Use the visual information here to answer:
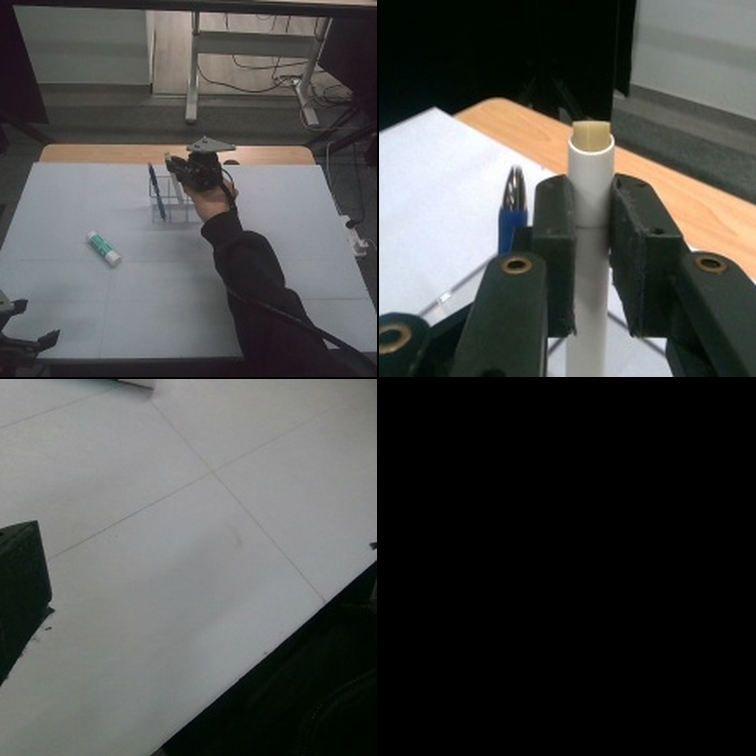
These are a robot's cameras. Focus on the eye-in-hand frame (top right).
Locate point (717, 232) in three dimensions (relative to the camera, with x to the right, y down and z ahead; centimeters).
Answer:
(12.9, 3.8, 32.2)

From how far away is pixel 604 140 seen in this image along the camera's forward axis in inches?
3.72

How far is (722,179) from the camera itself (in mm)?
1357

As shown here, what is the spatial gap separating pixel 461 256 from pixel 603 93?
3.669ft

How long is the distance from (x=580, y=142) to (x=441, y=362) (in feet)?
0.189

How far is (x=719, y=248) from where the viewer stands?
0.308 meters

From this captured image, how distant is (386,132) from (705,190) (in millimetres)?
364

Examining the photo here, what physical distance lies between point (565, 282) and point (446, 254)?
23.4cm

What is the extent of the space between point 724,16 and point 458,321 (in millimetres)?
1602

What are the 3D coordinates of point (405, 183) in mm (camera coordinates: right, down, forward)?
(-159, -5, 359)

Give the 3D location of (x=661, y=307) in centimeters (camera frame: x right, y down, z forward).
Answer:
(1.9, 2.5, 7.7)

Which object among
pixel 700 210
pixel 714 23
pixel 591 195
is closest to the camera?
pixel 591 195

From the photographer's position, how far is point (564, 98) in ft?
4.449

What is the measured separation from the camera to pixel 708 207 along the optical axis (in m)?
0.347

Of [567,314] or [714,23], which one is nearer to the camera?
[567,314]

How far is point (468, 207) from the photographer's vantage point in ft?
1.085

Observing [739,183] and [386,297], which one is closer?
[386,297]

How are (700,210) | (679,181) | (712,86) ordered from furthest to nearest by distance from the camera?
(712,86)
(679,181)
(700,210)

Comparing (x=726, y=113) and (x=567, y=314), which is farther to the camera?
(x=726, y=113)

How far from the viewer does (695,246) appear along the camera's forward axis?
1.016 feet

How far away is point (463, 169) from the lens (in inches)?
14.72

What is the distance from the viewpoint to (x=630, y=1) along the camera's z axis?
156.5 centimetres

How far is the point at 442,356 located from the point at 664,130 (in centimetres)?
164.1
